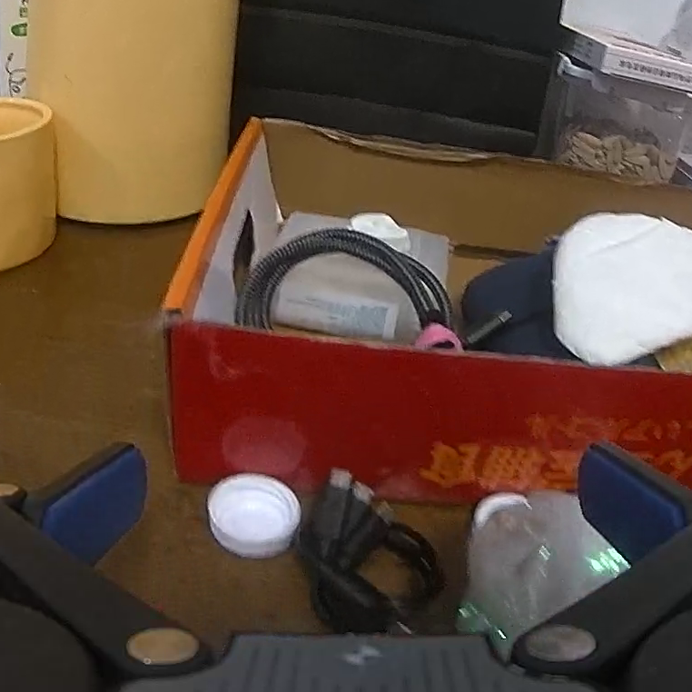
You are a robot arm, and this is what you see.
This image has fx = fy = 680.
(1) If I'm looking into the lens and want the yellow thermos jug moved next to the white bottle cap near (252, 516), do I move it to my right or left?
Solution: left
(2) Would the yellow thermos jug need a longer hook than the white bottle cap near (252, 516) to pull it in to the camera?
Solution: yes
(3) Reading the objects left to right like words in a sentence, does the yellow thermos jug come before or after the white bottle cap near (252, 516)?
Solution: before
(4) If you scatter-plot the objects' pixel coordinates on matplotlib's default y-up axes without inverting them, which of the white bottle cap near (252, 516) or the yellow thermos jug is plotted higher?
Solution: the white bottle cap
